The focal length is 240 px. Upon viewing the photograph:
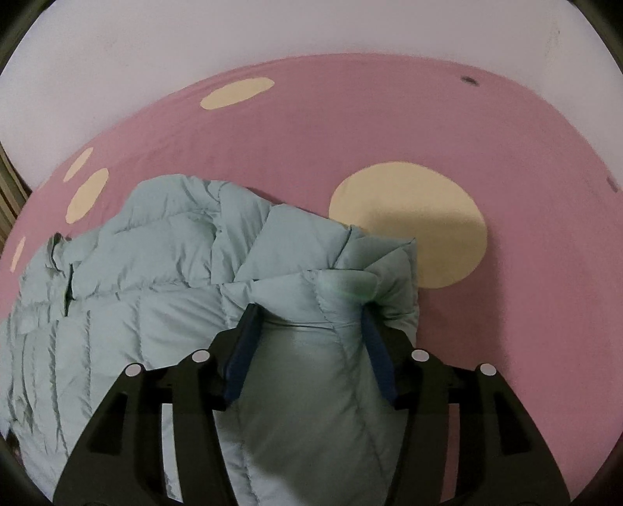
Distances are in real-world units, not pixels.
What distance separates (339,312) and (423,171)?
12.1 centimetres

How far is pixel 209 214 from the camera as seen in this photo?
0.144 m

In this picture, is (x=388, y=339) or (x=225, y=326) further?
(x=225, y=326)

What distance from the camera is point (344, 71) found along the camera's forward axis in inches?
10.65

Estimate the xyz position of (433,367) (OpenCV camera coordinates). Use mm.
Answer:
(41, 37, 68)

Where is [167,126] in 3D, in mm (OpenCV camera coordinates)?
(-195, -177, 253)

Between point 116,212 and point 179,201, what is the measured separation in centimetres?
10.6

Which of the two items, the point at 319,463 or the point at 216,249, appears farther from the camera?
the point at 216,249

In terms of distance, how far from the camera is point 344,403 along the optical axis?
91mm

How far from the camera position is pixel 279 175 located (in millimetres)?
165

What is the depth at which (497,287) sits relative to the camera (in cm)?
10.7

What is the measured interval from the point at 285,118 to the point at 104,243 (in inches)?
7.81

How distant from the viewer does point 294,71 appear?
0.950 feet

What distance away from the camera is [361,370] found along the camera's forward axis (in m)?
0.098

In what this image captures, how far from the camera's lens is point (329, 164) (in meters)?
0.165

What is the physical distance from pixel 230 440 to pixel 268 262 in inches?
3.64

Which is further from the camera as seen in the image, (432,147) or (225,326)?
(432,147)

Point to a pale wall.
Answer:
(273,30)
